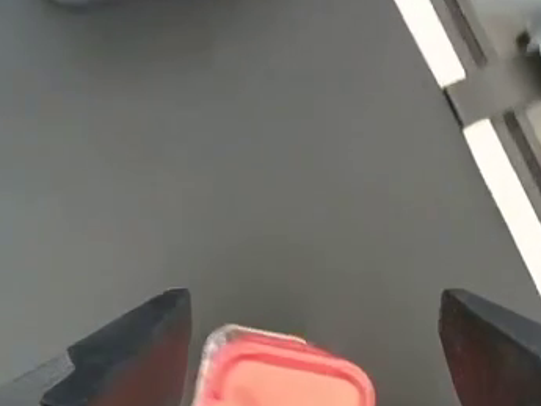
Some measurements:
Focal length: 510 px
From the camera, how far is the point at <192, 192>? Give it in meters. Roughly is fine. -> 0.23
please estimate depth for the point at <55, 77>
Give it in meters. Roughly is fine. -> 0.23
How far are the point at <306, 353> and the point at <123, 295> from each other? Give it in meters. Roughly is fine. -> 0.10
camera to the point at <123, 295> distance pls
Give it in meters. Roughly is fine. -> 0.21
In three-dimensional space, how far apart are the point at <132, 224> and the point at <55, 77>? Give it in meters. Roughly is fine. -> 0.07
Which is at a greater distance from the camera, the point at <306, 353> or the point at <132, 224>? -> point at <132, 224>
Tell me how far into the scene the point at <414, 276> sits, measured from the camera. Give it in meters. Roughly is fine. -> 0.23
